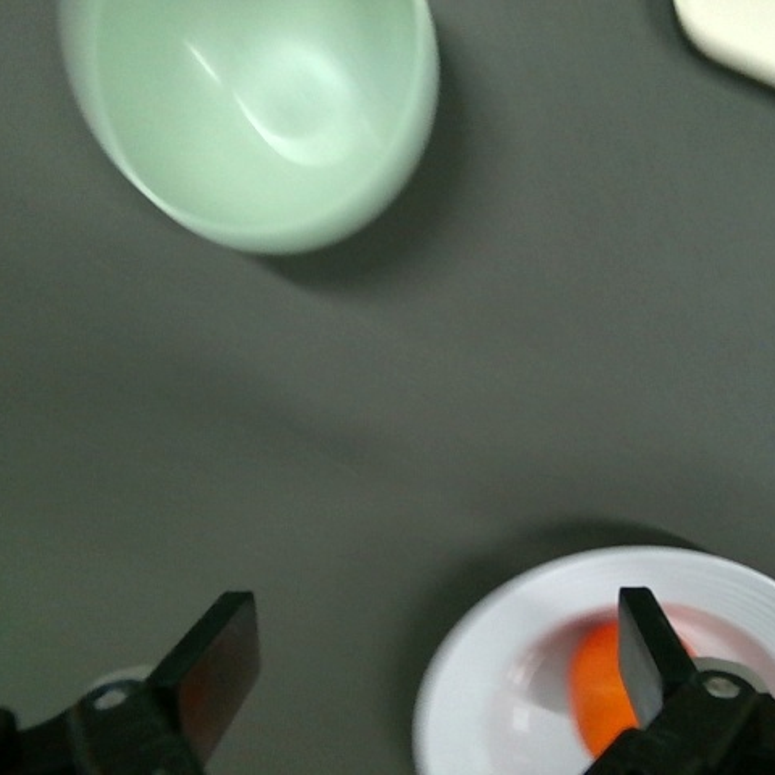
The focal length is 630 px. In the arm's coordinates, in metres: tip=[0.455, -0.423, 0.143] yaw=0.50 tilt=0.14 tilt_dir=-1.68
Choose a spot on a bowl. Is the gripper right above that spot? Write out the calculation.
Bowl: at (257, 113)
Going straight down, the gripper lands at: (482, 458)
Gap right in the picture: about -0.097 m
Gap up in the picture: about 0.165 m
Picture right, in the arm's axes = (cos(yaw), sin(yaw)) = (cos(0.50), sin(0.50)) = (0.878, 0.479)
Picture up, in the arm's axes = (-sin(yaw), cos(yaw)) = (-0.479, 0.878)
Move = gap right * picture right + gap up * picture up = -0.097 * (0.878, 0.479) + 0.165 * (-0.479, 0.878) = (-0.164, 0.098) m
Goal = tip + move = (0.455, -0.423) + (-0.164, 0.098) = (0.291, -0.325) m
Length of the move = sqrt((-0.164)^2 + 0.098^2) = 0.191 m
Lined up (within 0.02 m)? 0.191 >= 0.02, so no
